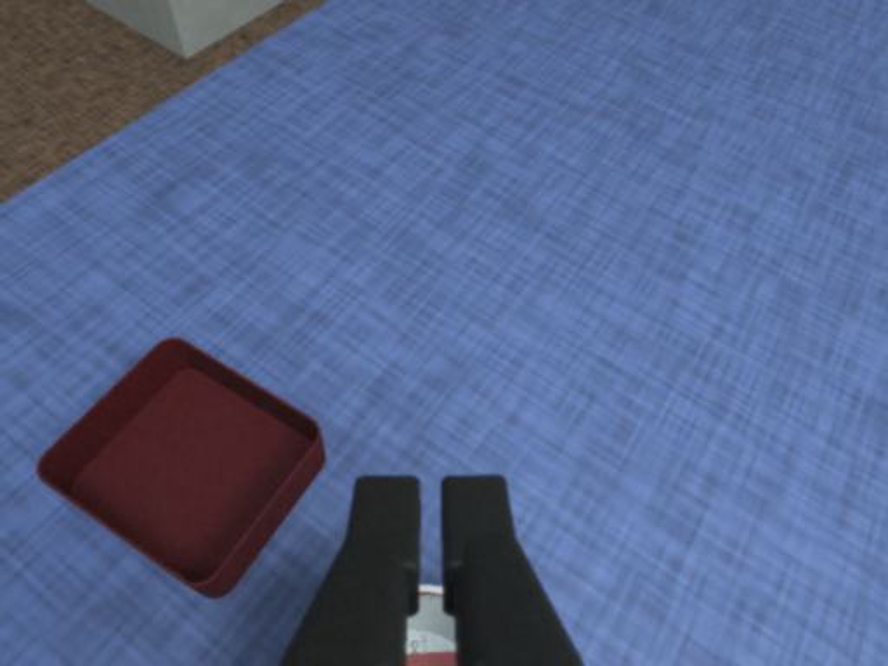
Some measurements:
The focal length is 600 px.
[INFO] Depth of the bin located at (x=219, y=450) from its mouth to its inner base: 3.2 cm
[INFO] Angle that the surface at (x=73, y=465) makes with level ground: 88 deg
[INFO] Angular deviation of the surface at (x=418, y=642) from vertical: 90 deg
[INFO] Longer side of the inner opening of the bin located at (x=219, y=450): 10.1 cm
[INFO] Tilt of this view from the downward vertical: 32 deg
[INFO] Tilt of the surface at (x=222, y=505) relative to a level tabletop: 0 deg
